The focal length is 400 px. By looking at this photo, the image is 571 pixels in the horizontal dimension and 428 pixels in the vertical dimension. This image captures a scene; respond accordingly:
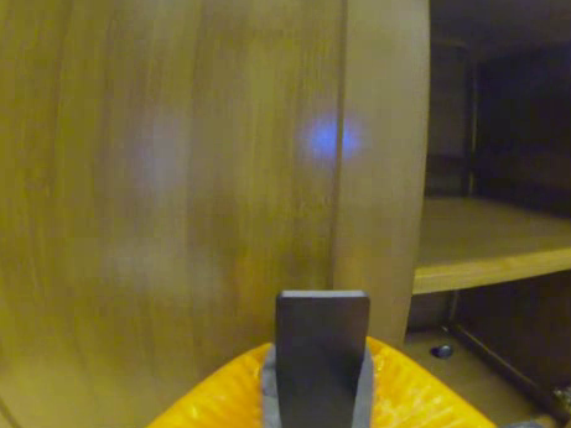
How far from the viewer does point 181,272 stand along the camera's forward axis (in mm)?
187

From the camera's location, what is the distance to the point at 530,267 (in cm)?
27.3

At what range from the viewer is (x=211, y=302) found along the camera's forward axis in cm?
19.1

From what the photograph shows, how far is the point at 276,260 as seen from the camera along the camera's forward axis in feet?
0.606

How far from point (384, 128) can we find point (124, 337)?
0.183 metres

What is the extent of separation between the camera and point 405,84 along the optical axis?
0.162 m

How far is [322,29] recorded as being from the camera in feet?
0.516

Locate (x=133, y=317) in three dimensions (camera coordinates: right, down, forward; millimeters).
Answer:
(-80, 65, 194)

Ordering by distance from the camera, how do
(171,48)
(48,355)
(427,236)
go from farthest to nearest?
(427,236), (48,355), (171,48)

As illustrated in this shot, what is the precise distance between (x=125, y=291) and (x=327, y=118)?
0.140m

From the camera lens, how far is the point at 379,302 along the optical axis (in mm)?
188

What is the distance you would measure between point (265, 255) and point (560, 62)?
0.464 m

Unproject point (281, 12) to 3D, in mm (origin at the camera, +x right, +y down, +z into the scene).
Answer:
(-3, -101, 155)

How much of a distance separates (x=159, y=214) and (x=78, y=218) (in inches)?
1.75

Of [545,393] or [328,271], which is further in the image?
[545,393]

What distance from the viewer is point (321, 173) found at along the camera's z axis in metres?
0.174

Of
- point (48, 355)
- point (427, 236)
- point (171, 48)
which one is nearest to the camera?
point (171, 48)

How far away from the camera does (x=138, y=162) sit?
0.173 metres

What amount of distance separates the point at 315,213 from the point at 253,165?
37mm

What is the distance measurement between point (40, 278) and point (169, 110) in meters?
0.130

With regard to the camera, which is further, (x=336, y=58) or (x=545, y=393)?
(x=545, y=393)

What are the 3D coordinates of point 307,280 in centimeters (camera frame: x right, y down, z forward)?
(1.0, 3.6, 18.6)

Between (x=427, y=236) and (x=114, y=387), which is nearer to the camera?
(x=114, y=387)
